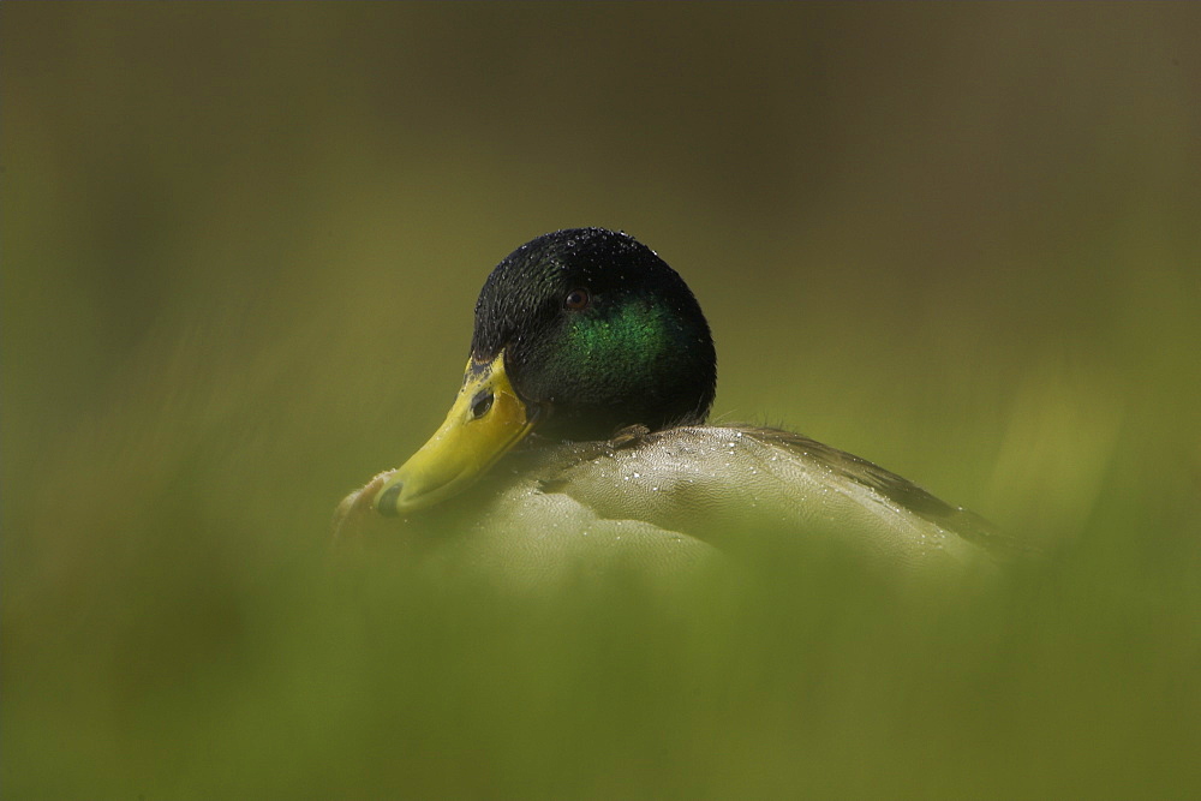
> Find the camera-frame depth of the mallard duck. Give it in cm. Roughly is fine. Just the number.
47
